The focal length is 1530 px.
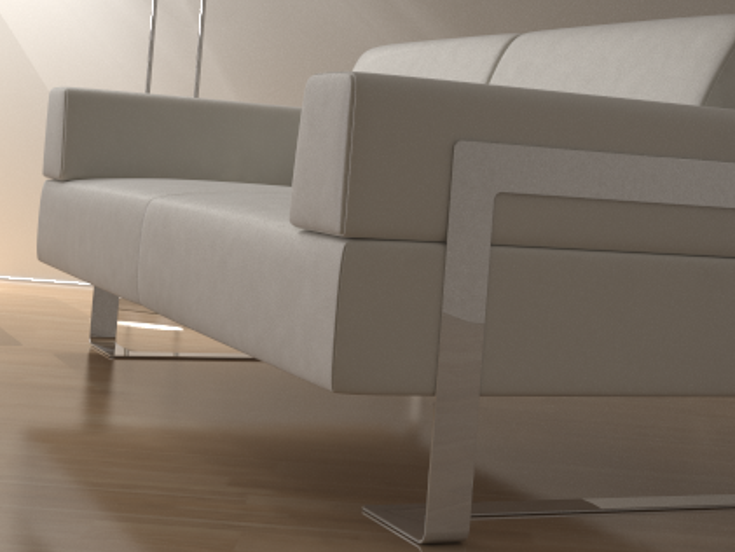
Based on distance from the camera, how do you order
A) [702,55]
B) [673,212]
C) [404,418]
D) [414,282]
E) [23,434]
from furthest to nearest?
[404,418] → [23,434] → [702,55] → [673,212] → [414,282]

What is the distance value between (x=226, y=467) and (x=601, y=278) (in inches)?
26.3

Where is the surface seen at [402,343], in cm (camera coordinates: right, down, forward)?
(4, 8, 189)

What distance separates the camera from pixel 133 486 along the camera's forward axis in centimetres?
215

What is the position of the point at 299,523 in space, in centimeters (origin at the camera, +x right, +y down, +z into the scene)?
(-9, 31, 201)

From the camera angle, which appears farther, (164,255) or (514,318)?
(164,255)

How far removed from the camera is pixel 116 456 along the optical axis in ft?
7.67

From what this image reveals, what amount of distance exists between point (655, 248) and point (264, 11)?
302 centimetres

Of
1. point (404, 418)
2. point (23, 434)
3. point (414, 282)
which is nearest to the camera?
point (414, 282)

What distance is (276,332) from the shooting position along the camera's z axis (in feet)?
6.64

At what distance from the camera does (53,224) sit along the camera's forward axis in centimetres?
329

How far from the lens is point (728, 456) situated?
107 inches

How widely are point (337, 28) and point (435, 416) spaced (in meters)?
3.09

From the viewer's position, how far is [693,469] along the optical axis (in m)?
2.57

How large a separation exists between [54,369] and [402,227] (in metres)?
1.45

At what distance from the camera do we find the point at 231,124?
3.44 metres

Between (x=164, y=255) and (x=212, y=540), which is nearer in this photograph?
(x=212, y=540)

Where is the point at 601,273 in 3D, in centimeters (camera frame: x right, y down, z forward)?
(31, 0, 200)

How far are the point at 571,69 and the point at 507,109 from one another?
0.73m

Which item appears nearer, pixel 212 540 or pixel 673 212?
pixel 212 540

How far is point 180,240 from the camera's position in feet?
7.99

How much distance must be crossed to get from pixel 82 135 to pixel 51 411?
0.82 metres

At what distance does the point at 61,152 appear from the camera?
130 inches
